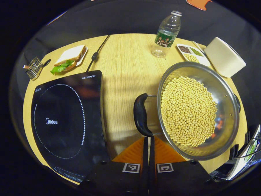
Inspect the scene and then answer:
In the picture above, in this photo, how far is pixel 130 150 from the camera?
9.8 cm

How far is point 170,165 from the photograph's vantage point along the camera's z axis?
0.187 feet

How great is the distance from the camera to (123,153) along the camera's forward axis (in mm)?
92

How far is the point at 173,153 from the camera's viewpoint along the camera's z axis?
3.22 inches

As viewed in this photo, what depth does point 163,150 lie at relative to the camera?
0.091m

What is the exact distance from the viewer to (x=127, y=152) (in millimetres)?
93

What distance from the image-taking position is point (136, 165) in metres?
0.064

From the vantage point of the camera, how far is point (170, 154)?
0.261ft

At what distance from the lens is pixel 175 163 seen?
5.8cm
